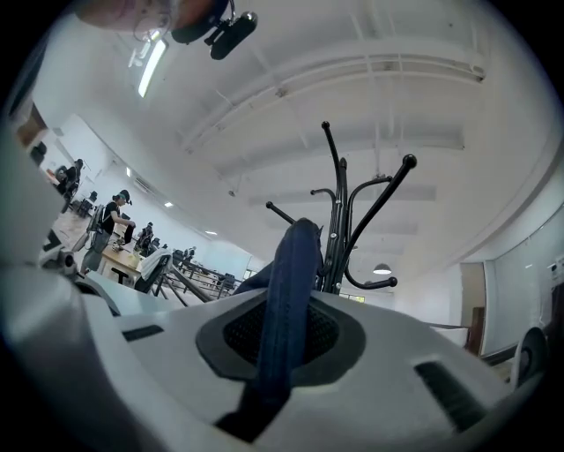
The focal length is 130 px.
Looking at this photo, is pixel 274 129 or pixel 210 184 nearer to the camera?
pixel 274 129

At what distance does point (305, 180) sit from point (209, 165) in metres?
2.857

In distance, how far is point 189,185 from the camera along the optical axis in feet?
10.706

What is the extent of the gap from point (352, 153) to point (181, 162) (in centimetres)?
411.9

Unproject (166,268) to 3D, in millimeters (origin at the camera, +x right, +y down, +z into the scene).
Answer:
(-1386, 550, 1243)

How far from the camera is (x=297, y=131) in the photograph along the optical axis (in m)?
2.190

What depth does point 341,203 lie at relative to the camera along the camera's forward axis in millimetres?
327

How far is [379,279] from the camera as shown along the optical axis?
490.8 centimetres

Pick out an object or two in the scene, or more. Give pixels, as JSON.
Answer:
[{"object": "glaring strip light", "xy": [152, 67]}]

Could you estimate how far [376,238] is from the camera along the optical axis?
3939 millimetres

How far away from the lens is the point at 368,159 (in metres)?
2.175

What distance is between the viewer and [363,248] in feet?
15.129

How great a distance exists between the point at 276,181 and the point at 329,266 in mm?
3549

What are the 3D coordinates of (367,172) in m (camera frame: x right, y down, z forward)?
(1.788, -1.058, 2.445)

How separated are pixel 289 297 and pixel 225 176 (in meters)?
4.359

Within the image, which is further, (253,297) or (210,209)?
(210,209)

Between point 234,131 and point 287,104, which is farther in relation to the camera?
point 234,131

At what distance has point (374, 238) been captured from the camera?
13.083ft
